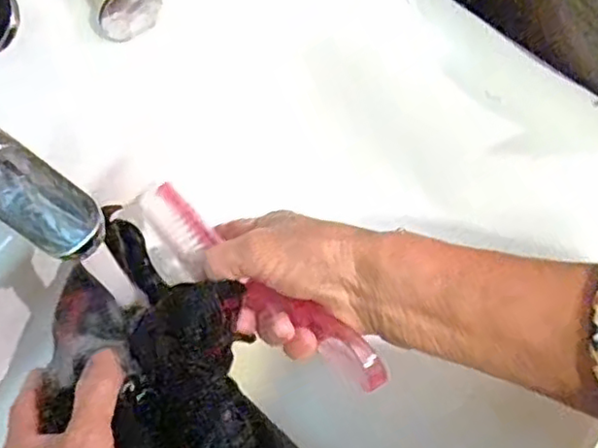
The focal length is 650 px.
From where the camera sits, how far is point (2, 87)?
349 millimetres

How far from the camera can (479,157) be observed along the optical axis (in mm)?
411

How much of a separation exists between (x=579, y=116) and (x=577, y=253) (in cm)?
8.2

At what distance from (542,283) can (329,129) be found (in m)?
0.197

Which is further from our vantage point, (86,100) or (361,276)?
(86,100)

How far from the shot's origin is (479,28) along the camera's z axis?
40.5 cm

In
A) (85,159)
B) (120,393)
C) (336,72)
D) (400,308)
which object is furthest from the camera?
(336,72)

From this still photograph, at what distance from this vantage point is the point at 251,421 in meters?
0.327

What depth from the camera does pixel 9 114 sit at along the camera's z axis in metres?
0.351

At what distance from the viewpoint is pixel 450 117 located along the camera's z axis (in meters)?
0.410

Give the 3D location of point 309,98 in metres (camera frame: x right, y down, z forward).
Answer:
(0.006, -0.081, 0.419)

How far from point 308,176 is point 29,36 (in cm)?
18.8

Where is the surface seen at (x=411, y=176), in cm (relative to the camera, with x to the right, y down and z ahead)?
(7.3, -3.1, 42.5)

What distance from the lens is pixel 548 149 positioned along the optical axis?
1.306 feet

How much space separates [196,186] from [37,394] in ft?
0.503

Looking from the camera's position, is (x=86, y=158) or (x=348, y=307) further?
(x=86, y=158)

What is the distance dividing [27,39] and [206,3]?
0.109 metres

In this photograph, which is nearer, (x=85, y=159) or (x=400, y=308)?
(x=400, y=308)

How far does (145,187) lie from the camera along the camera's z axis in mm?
391

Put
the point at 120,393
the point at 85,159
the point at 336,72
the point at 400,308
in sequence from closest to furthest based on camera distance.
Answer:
the point at 400,308 → the point at 120,393 → the point at 85,159 → the point at 336,72

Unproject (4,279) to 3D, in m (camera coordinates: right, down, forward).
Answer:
(-0.159, 0.030, 0.341)

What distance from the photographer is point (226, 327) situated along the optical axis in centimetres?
33.2

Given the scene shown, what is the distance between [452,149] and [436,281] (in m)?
0.157
